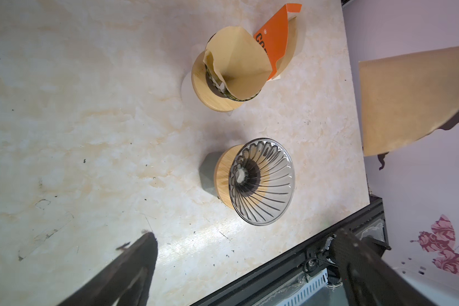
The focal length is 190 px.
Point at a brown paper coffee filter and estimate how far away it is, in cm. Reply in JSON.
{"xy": [419, 87], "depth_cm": 18.5}
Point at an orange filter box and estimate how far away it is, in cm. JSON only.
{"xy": [274, 36], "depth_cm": 41.7}
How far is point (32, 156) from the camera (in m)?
0.262
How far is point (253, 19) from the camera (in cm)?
47.4
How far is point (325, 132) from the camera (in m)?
0.574
